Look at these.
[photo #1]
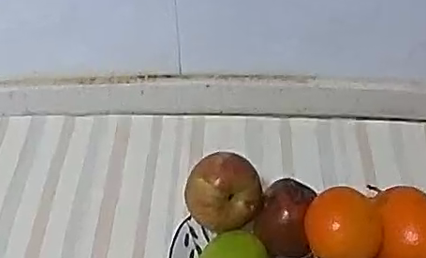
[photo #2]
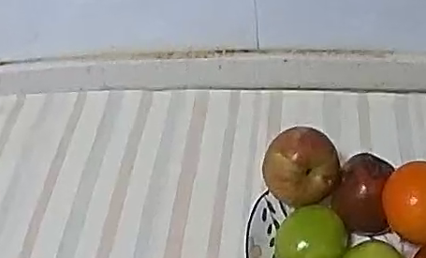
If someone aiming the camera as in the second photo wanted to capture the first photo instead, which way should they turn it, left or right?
right
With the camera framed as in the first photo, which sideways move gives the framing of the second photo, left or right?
left
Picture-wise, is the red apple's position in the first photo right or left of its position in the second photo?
left
